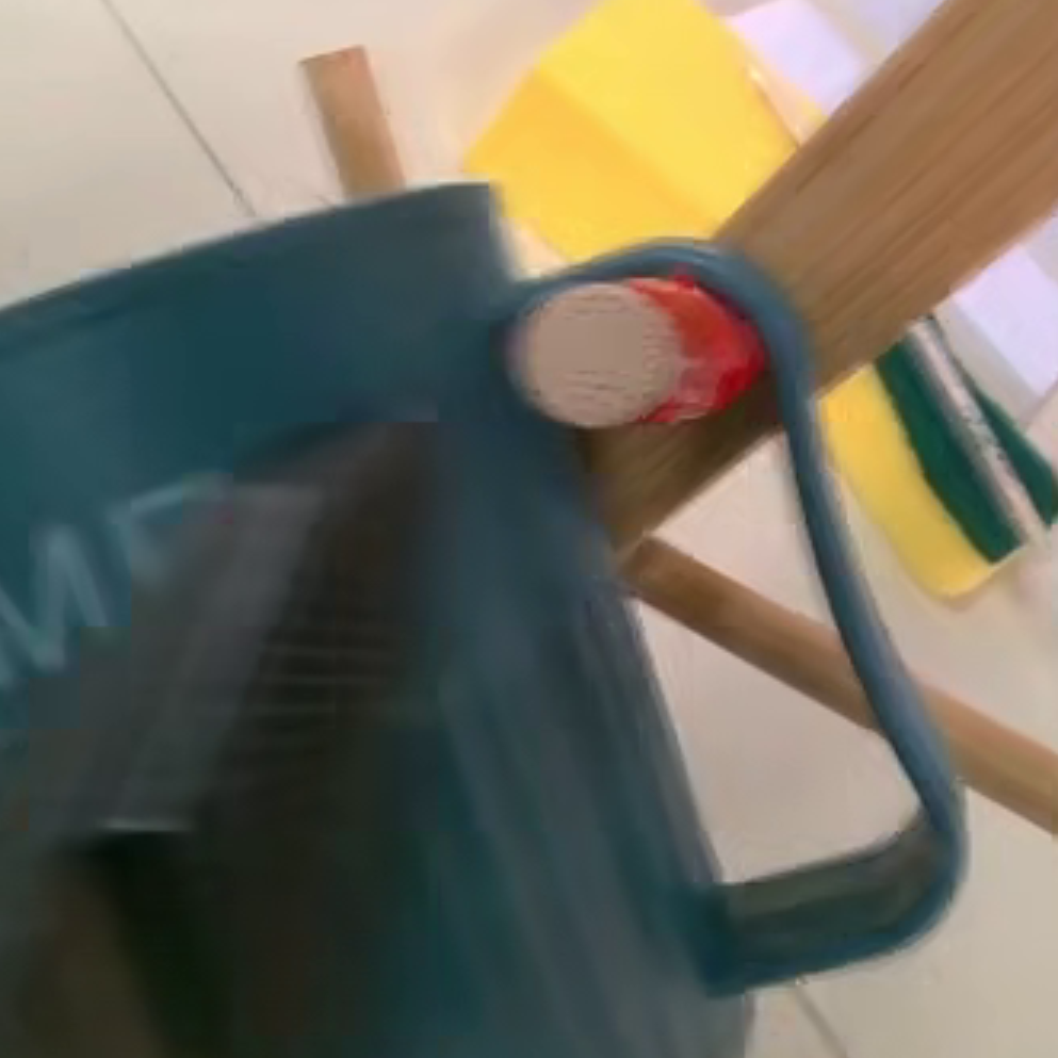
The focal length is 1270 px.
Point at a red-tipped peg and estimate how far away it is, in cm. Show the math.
Pixel: (637, 353)
Endpoints: (630, 276), (641, 423)
Apparent size = sqrt((641 - 630)^2 + (423 - 276)^2) = 147 px
Actual size: about 1.3 cm
Distance from the camera = focal length * actual size / apparent size = 1270 * 1.3 / 147 = 11.2 cm
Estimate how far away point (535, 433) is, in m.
0.120
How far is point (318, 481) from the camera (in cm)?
8.2
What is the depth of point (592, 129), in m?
0.381
